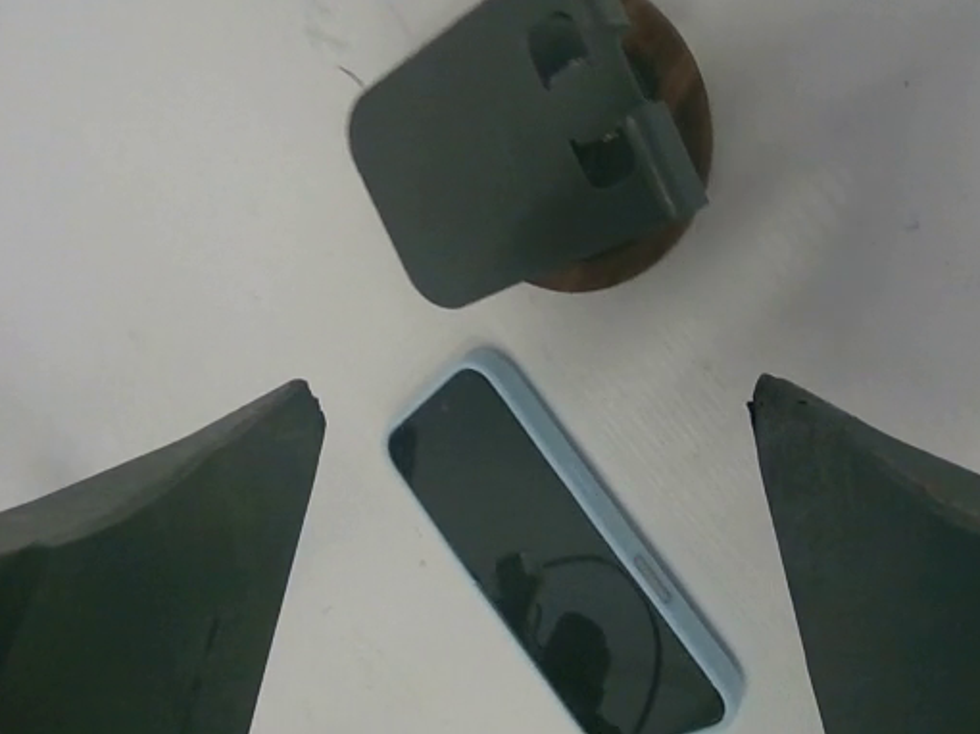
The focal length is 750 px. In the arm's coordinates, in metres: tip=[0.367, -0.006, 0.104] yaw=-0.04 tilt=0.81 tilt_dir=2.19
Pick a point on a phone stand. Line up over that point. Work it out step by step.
Phone stand: at (523, 150)
Spot straight below the gripper: (700, 297)
Error right in the image: about -0.031 m
Error up in the image: about 0.045 m
Image right, in the arm's axes = (cos(yaw), sin(yaw)) = (cos(-0.04), sin(-0.04)) = (0.999, -0.040)
Image up, in the arm's axes = (-sin(yaw), cos(yaw)) = (0.040, 0.999)
Move = error right * image right + error up * image up = -0.031 * (0.999, -0.040) + 0.045 * (0.040, 0.999) = (-0.029, 0.046) m
Target = tip + move = (0.367, -0.006) + (-0.029, 0.046) = (0.338, 0.040) m
Length of the move = sqrt((-0.029)^2 + 0.046^2) = 0.054 m
Lined up before moving (within 0.02 m)? 0.054 >= 0.02, so no
